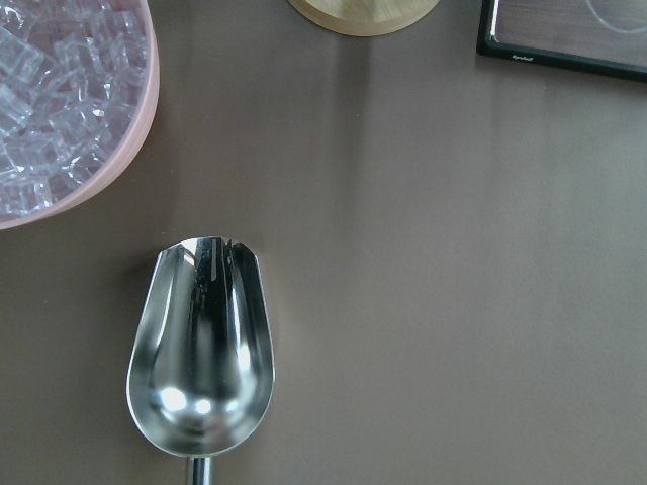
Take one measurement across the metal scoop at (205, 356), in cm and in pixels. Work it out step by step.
Real span ≈ 14.5 cm
Edges: (181, 455), (234, 243)
Span in the image = √((234 − 181)² + (455 − 243)²) = 219 px
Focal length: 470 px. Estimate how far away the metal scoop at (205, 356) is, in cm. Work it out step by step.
Distance from the camera = focal length × real span / span in the image = 470 × 14.5 / 219 = 31.1 cm
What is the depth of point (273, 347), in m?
0.351
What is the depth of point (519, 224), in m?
0.361
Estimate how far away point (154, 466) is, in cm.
34.3
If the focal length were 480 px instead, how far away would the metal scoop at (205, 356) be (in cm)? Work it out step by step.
Distance from the camera = focal length × real span / span in the image = 480 × 14.5 / 219 = 31.8 cm
